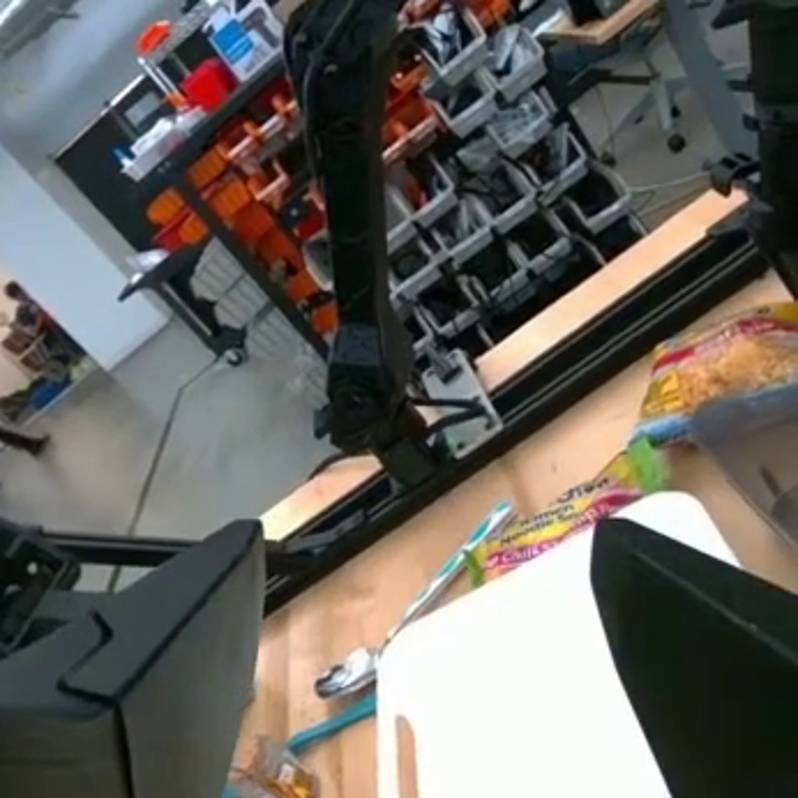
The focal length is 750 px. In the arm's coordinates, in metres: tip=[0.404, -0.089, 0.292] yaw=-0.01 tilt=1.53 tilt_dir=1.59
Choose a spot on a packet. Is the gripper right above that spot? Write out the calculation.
Packet: at (762, 349)
Going straight down, the gripper lands: below the image
Gap right in the image ≈ 0.146 m
Gap up in the image ≈ 0.349 m
Image right, in the arm's axes = (cos(yaw), sin(yaw)) = (cos(-0.01), sin(-0.01)) = (1.000, -0.010)
Image up, in the arm's axes = (-sin(yaw), cos(yaw)) = (0.010, 1.000)
Move = gap right · image right + gap up · image up = 0.146 · (1.000, -0.010) + 0.349 · (0.010, 1.000) = (0.149, 0.348) m
Target = tip + move = (0.404, -0.089) + (0.149, 0.348) = (0.553, 0.259) m
Length of the move = √(0.149² + 0.348²) = 0.379 m
Lined up (within 0.02 m)? 0.379 ≥ 0.02, so no
